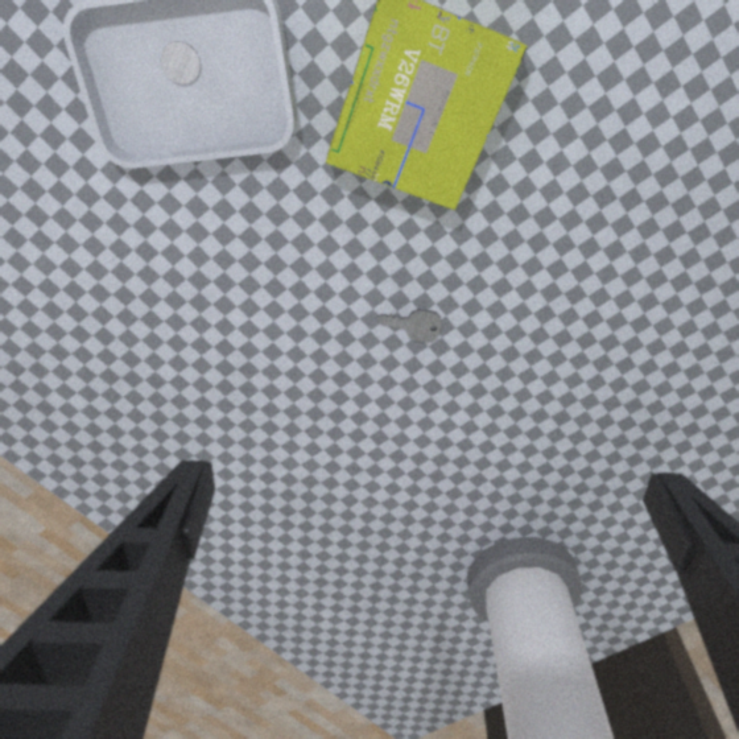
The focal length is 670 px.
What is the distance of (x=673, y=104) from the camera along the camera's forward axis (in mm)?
357

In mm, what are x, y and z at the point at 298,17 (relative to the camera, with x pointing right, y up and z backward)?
(-36, 177, -336)

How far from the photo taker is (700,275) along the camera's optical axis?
408mm

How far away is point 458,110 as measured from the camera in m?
0.334

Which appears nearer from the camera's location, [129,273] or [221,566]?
[129,273]

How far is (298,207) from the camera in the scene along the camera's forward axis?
388 mm

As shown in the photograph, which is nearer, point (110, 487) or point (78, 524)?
point (110, 487)

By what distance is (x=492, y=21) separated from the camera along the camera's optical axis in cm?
33.7

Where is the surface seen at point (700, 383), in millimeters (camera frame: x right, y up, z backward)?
(223, -9, -450)

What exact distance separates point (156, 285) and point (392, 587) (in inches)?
12.37

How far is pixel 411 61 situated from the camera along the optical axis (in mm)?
322

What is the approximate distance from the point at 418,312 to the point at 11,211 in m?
0.248

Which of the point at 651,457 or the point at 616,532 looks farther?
the point at 616,532

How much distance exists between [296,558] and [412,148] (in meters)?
0.342

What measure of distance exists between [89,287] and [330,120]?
7.18 inches

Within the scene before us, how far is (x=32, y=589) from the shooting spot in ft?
5.426

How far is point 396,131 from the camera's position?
0.340 m
